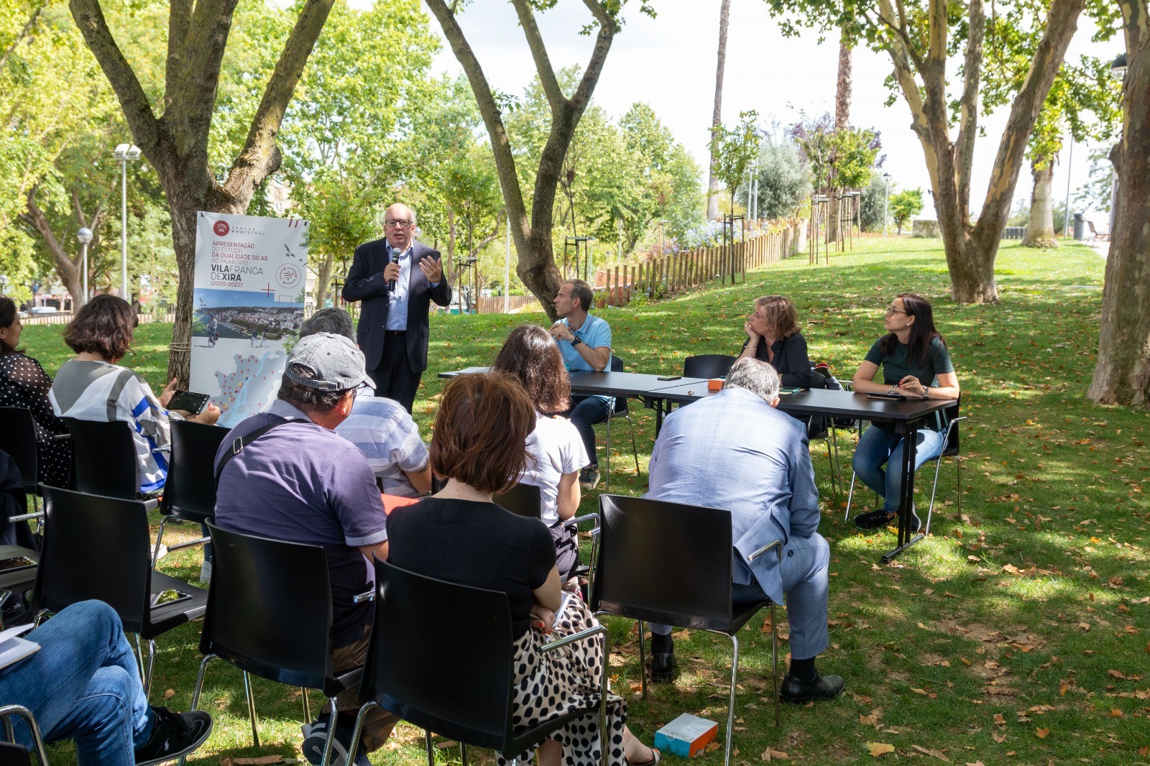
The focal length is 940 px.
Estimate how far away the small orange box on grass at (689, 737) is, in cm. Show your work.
Opposite edges: (654, 734), (717, 734)
Real size ≈ 22.7 cm
Size in pixels = 717 − 654 = 63 px
Distance from the camera = focal length × real size ÷ size in pixels = 940 × 22.7 ÷ 63 = 338.7 cm
